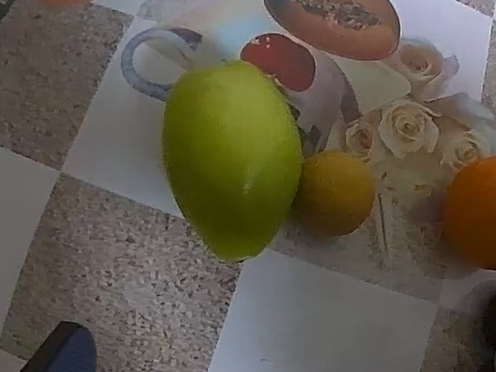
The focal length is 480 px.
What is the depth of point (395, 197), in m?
0.160
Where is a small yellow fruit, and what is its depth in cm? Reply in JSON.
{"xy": [333, 203], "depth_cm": 13.6}
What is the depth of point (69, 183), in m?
0.143
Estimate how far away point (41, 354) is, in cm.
8.8
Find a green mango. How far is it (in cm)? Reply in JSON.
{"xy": [228, 129], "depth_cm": 12.0}
